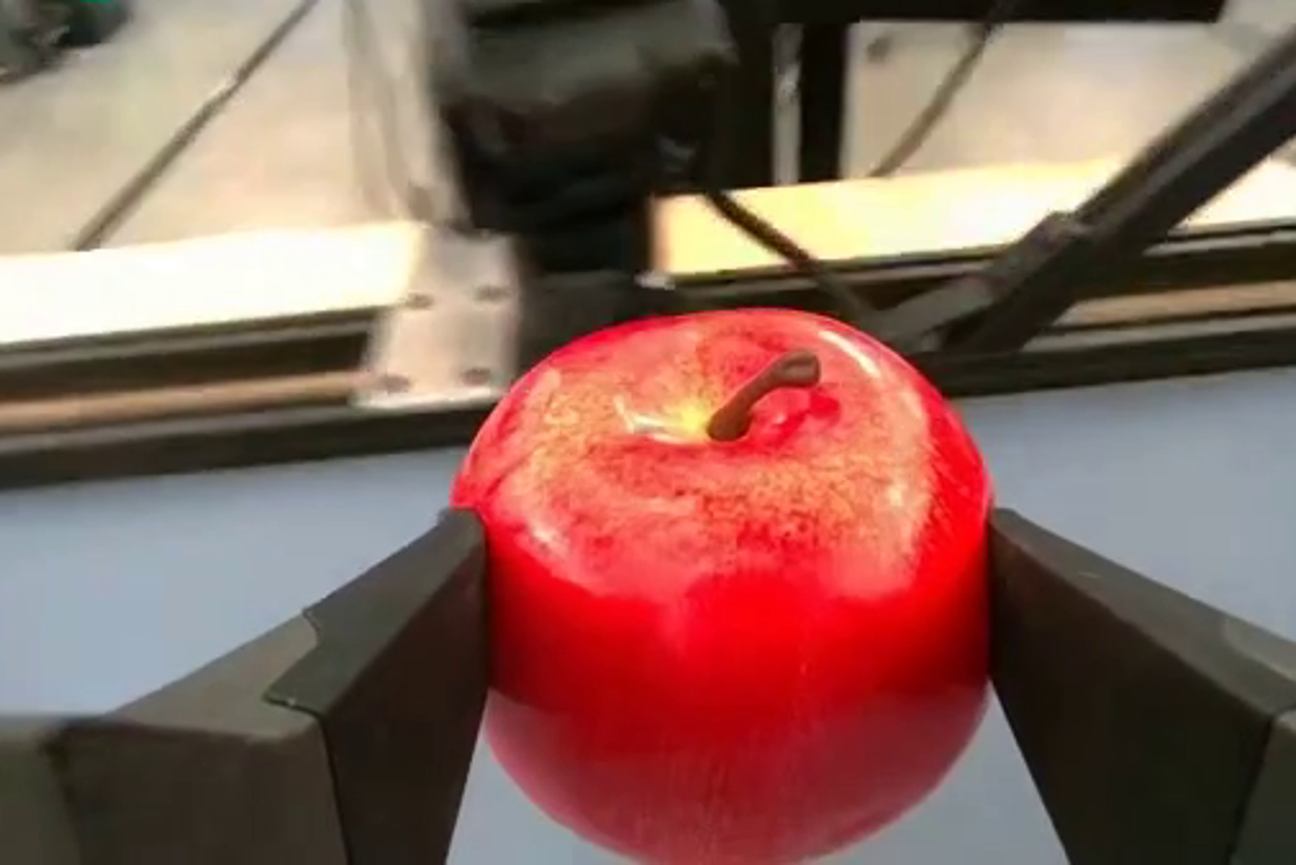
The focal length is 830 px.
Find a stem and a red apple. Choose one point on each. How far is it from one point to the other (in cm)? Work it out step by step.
Stem: at (745, 399), depth ≈ 10.2 cm
Red apple: at (719, 586), depth ≈ 8.5 cm
Offset in the image plane ≈ 2.0 cm
Depth offset = 10.2 − 8.5 = 1.7 cm
Distance = √(offset in the image plane² + depth offset²) = √(2.0² + 1.7²) = 2.6 cm
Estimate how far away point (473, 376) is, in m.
0.296
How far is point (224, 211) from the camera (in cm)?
225.7
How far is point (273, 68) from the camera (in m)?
3.101
